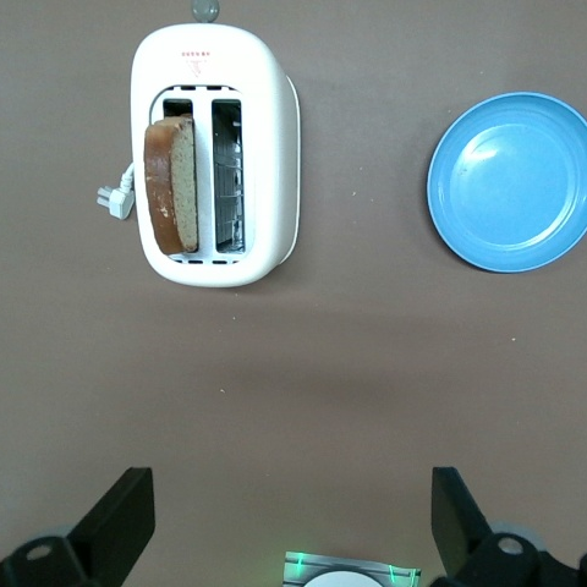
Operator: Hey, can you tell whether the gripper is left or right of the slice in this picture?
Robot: Right
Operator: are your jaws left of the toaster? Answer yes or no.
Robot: No
